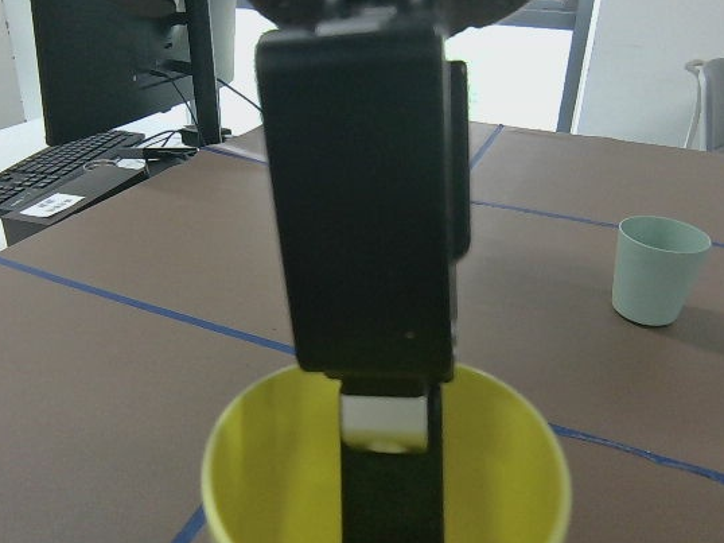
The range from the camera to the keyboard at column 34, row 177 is 108.9 cm.
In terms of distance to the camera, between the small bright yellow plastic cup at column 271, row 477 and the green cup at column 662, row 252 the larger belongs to the green cup.
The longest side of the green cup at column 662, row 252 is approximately 10.1 cm.
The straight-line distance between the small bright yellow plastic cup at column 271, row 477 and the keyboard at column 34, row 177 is 108.2 cm.
